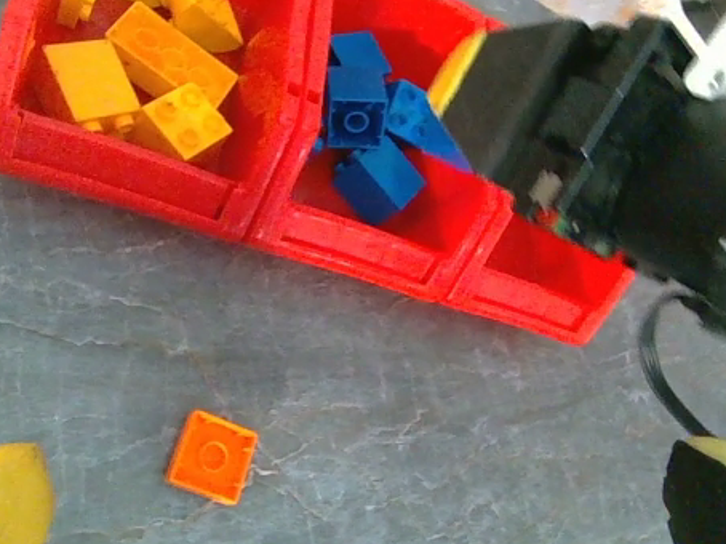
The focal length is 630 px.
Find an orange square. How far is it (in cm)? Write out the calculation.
Pixel: (213, 455)
Edges: (200, 493), (227, 421)
Apparent size = sqrt((227 - 200)**2 + (493 - 421)**2) = 77 px
True size ~ 3.2 cm
Distance from the camera = focal length * true size / apparent size = 630 * 3.2 / 77 = 26.2 cm
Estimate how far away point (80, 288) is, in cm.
28.2
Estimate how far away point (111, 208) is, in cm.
30.3
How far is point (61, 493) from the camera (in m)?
0.250
